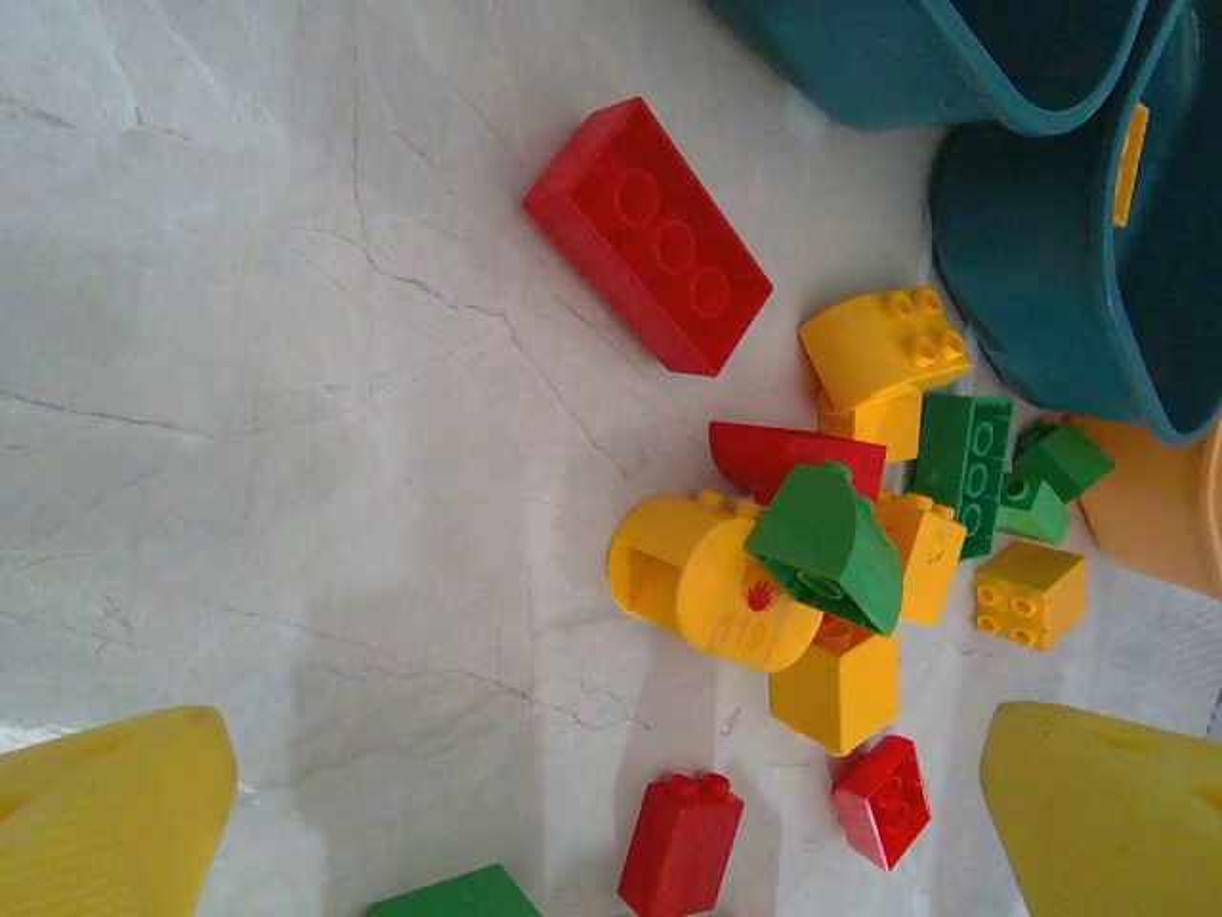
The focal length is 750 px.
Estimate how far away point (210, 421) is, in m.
0.151
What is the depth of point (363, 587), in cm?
17.6
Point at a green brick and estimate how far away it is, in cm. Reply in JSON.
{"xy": [821, 539], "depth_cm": 18.7}
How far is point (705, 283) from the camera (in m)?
0.194
